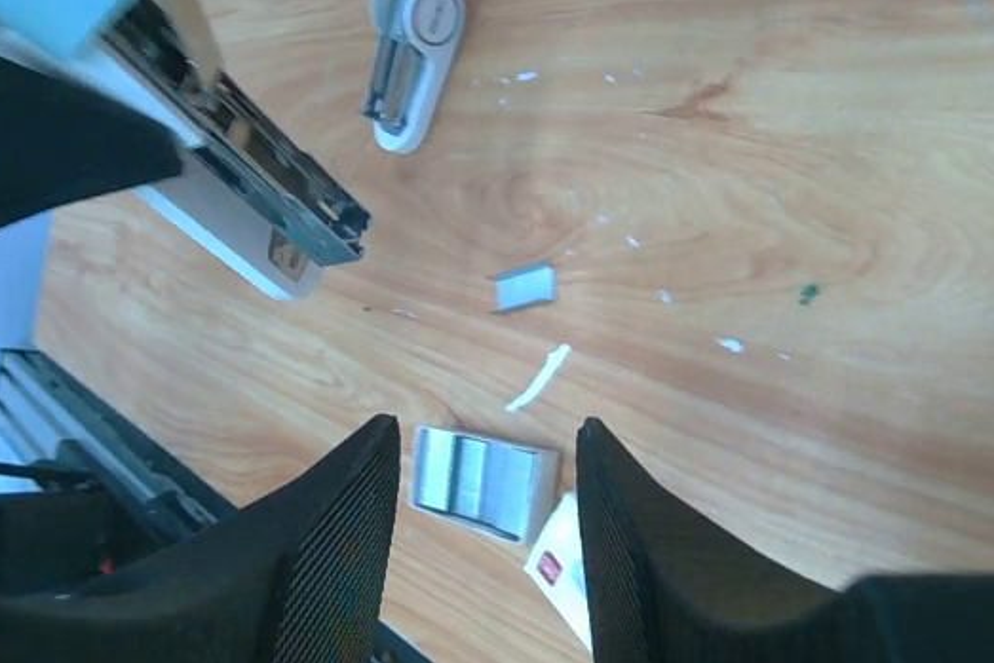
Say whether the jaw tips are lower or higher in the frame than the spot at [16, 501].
Higher.
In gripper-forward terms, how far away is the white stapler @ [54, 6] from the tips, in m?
0.048
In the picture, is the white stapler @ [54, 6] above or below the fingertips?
Above.
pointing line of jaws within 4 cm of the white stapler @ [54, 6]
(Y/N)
N.
